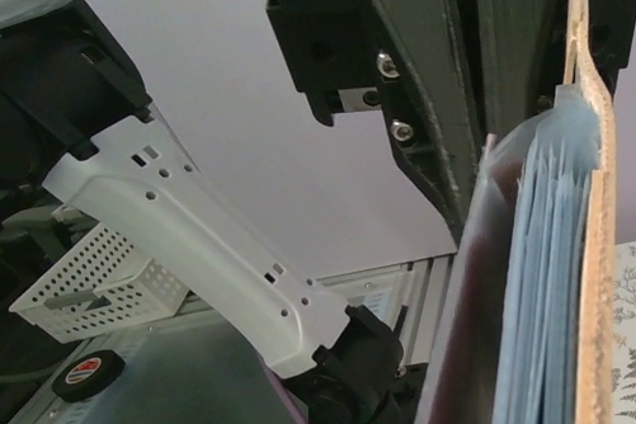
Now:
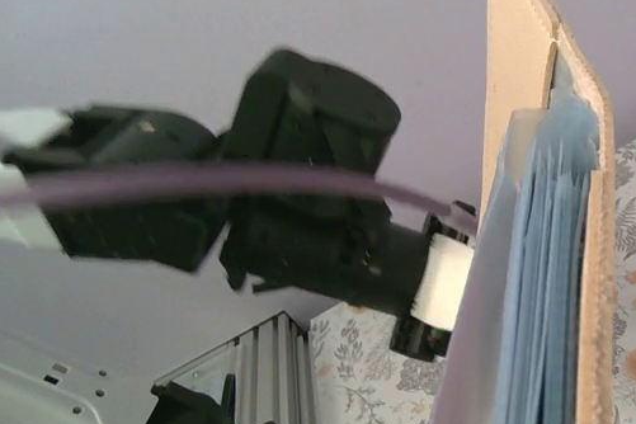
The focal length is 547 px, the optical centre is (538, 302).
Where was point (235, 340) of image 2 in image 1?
[409, 265]
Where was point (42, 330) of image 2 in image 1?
[259, 203]
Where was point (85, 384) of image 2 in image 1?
[295, 289]
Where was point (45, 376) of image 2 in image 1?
[265, 273]
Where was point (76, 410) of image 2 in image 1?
[284, 313]
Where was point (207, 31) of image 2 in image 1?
out of view
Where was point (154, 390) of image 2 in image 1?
[347, 310]
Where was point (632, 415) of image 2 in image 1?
out of view
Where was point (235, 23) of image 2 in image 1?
out of view
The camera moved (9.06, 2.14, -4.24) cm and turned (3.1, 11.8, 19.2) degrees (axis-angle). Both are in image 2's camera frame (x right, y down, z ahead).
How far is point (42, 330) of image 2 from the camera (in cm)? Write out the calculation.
Match in image 1: (259, 203)
Lens distortion: too large to triangulate
Depth ≈ 65.6 cm
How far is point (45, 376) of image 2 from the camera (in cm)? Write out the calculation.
Match in image 1: (265, 273)
Lens distortion: too large to triangulate
Depth ≈ 37.4 cm
